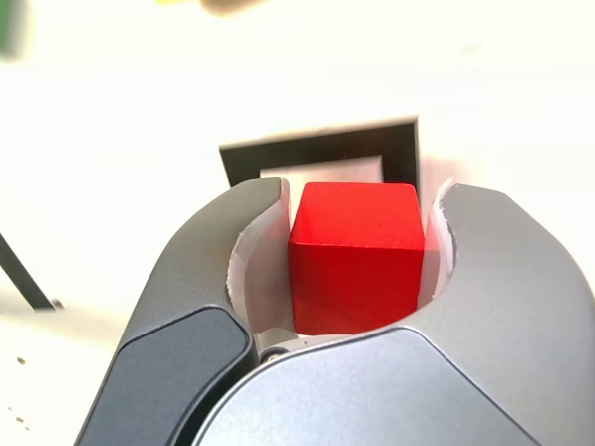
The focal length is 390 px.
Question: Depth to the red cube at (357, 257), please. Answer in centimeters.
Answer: About 11.2 cm.

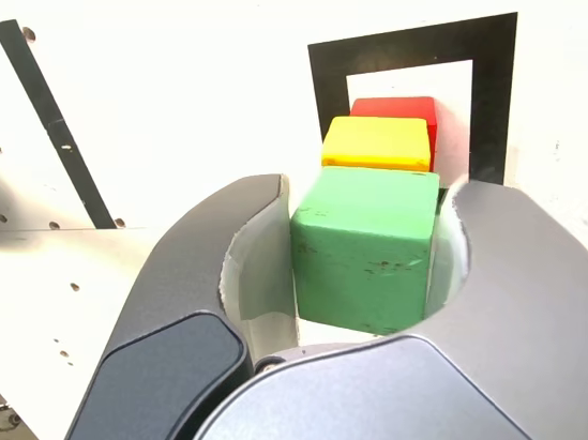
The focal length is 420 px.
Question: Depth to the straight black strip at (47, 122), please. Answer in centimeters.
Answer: About 27.8 cm.

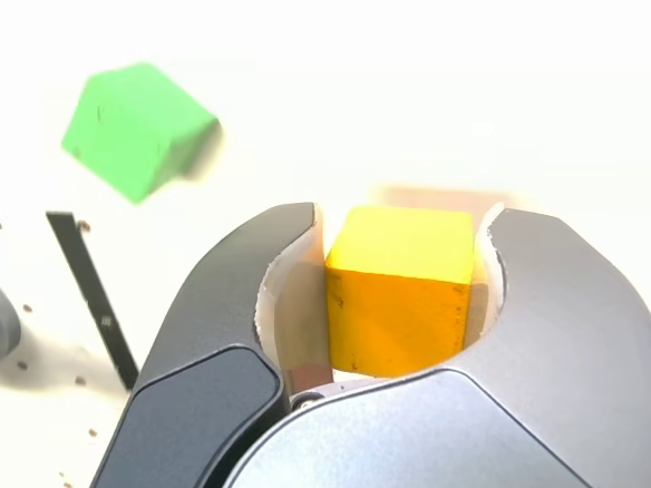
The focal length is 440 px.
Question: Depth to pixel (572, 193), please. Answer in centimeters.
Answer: About 18.2 cm.

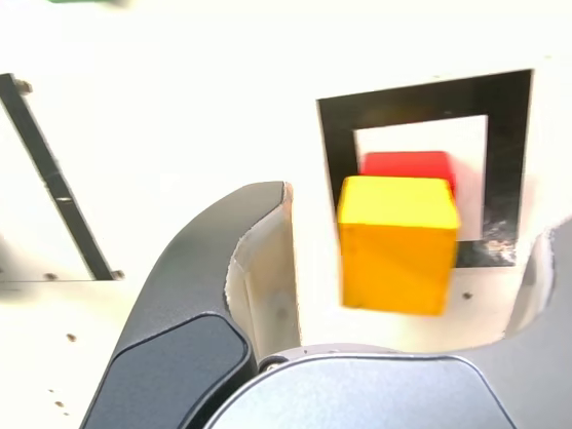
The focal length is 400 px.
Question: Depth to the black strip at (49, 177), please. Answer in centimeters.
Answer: About 26.4 cm.

